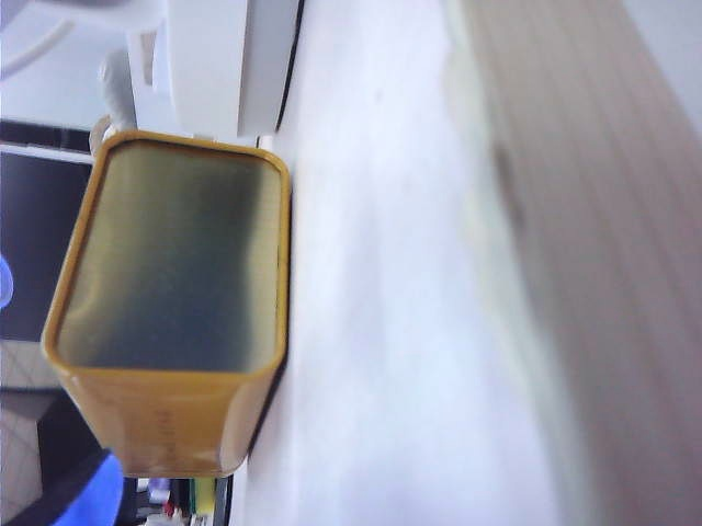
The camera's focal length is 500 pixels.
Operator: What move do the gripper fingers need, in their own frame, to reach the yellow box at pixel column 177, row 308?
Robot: Head 4.0 cm to the left, 0.1 cm up and 4.4 cm forward.
